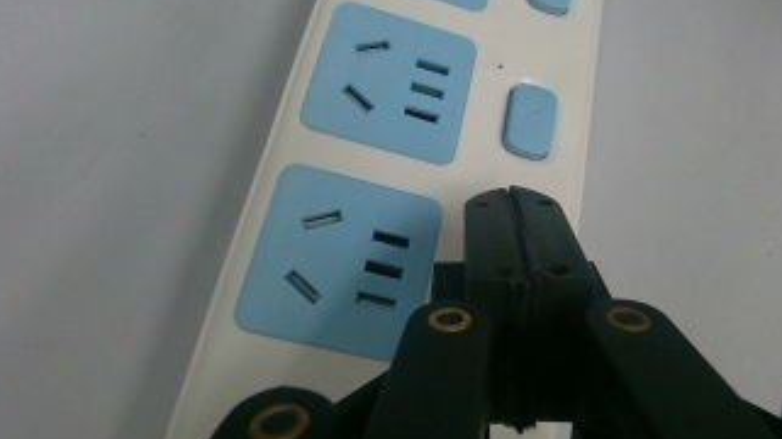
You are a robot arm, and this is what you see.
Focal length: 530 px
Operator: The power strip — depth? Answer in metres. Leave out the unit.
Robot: 0.121
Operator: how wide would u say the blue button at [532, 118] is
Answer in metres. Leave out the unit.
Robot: 0.011
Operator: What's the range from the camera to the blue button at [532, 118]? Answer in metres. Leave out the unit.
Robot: 0.125
